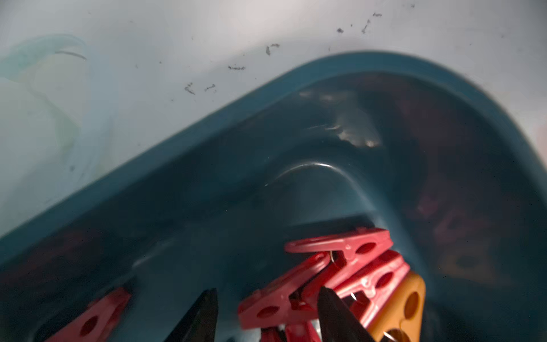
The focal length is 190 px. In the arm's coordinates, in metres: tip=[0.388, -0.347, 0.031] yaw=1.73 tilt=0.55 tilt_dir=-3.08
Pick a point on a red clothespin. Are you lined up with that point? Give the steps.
Red clothespin: pixel (266, 309)
Going straight down, the gripper lands at: (267, 279)
Gap right in the picture ≈ 0.000 m
Gap up in the picture ≈ -0.014 m
Picture right, in the arm's axes = (cos(yaw), sin(yaw)) = (cos(1.73), sin(1.73)) = (-0.159, 0.987)
Picture up, in the arm's axes = (-sin(yaw), cos(yaw)) = (-0.987, -0.159)
Move = gap right × picture right + gap up × picture up = 0.000 × (-0.159, 0.987) + (-0.014) × (-0.987, -0.159) = (0.014, 0.002) m
Target = tip + move = (0.388, -0.347) + (0.014, 0.002) = (0.402, -0.345) m
Length of the move = √(0.014² + 0.002²) = 0.014 m
Lined up (within 0.02 m)? 0.014 < 0.02, so yes
